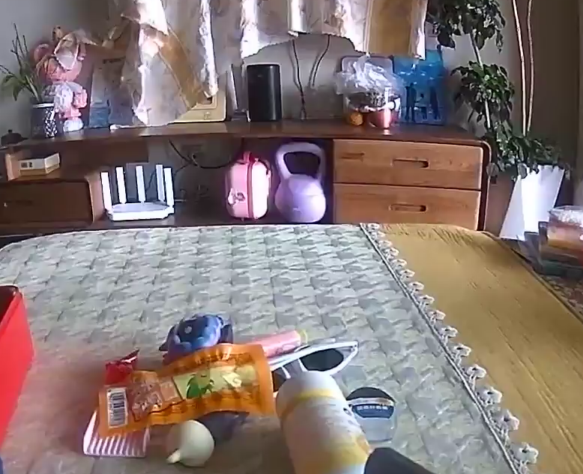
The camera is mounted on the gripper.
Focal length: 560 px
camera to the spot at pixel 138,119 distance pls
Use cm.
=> 202.4 cm.
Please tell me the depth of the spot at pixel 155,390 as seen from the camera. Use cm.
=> 36.2 cm.
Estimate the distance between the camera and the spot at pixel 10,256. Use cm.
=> 66.6 cm.
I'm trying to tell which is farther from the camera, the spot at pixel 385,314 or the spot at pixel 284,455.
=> The spot at pixel 385,314.
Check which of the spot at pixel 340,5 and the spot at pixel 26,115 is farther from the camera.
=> The spot at pixel 26,115.
